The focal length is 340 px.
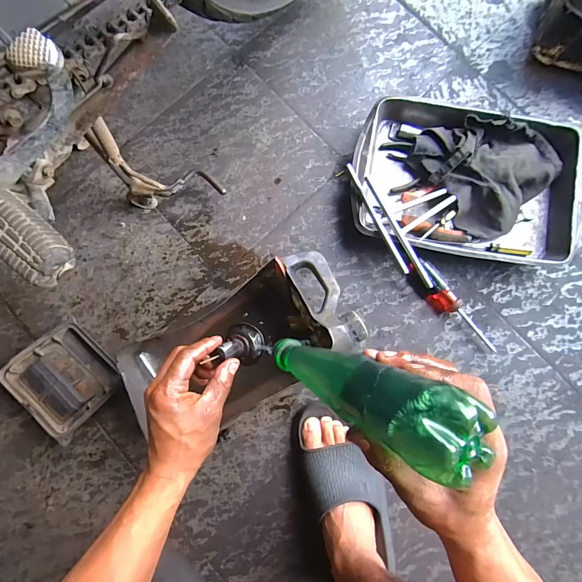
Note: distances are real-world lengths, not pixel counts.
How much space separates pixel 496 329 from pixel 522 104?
405 millimetres

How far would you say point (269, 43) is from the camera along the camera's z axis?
61.9 centimetres

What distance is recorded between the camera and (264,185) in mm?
583

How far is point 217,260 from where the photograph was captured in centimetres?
56.7

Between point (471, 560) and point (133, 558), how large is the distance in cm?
26.7

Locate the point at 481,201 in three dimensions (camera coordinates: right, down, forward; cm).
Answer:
(30.5, -14.4, 53.6)

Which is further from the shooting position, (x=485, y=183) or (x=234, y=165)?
(x=234, y=165)

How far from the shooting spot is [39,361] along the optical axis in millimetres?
514

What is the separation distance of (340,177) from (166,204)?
30.4 cm

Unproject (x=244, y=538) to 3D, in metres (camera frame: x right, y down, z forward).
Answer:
(-0.070, 0.374, 0.507)

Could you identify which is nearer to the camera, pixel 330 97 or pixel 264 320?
pixel 264 320

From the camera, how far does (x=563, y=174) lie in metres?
0.538

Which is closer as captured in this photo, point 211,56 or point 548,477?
point 548,477

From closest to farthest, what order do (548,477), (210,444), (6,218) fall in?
1. (6,218)
2. (210,444)
3. (548,477)

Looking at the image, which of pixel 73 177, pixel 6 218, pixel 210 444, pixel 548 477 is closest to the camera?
pixel 6 218

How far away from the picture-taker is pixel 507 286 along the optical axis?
54.4 centimetres

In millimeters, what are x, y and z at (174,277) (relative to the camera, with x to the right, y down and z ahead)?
(-195, -23, 565)

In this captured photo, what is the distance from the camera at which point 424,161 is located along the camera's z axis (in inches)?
21.81

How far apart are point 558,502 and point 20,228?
2.461 feet

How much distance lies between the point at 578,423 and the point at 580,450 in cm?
3.9

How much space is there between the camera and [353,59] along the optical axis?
24.05 inches

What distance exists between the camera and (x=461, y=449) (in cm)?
17.9

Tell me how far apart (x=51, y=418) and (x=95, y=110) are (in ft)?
1.393
